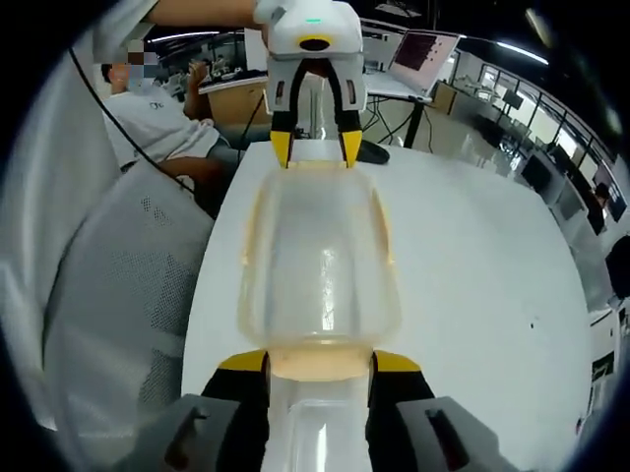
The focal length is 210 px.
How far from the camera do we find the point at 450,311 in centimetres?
24.2

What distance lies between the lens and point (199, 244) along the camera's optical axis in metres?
0.29

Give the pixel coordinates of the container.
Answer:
(320, 261)

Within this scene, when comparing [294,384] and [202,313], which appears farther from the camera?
[202,313]

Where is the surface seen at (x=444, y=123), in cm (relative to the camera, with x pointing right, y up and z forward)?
(239.9, 241.3, 279.0)

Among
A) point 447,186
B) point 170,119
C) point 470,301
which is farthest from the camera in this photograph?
point 170,119

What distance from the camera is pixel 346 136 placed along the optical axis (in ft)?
0.60

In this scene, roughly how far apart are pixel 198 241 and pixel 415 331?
1.113 ft

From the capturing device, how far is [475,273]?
275 millimetres

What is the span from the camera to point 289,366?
0.10 m

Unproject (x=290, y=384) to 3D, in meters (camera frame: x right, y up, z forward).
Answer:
(-0.029, -0.149, 0.196)

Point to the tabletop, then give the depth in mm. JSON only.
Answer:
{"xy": [472, 256], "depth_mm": 294}

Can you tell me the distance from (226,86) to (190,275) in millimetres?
1723

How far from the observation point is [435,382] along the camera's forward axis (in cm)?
19.1

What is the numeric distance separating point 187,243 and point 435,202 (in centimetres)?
45.2

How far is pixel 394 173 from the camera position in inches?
15.83

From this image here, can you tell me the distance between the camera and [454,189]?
392 mm

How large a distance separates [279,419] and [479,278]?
0.36 meters

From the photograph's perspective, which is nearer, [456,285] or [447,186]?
[456,285]
